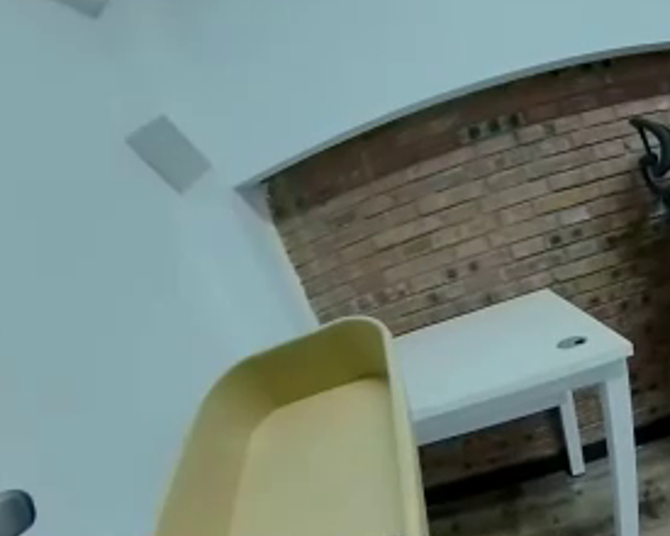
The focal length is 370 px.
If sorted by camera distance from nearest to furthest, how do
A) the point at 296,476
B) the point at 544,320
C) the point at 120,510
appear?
the point at 296,476
the point at 120,510
the point at 544,320

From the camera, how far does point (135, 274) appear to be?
36.76 inches

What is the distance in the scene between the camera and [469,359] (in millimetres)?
802

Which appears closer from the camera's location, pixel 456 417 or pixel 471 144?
pixel 456 417

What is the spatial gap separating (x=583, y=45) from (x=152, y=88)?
1.298m

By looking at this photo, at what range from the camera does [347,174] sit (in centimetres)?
127.5

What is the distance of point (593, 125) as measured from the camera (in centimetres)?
102.6

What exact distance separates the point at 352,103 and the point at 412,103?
0.176m

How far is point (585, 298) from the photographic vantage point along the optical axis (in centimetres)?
106.8

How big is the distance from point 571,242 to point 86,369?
4.467 ft

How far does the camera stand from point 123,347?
0.803 m

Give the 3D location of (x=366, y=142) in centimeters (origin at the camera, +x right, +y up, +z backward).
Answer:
(9.4, 41.6, -124.5)

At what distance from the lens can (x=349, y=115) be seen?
1113 mm

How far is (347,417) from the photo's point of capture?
0.584ft

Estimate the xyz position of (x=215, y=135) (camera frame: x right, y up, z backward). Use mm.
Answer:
(-388, 432, -1233)

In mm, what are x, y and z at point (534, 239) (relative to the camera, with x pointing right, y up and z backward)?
(641, 118, -1112)

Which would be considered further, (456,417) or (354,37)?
(354,37)

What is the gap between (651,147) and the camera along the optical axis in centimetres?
86.6

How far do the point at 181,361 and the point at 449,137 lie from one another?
3.367 feet

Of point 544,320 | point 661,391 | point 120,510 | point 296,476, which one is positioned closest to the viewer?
point 296,476

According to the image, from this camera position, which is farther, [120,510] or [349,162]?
[349,162]

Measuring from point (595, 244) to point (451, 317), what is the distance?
55.5 cm

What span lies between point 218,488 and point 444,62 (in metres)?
1.171
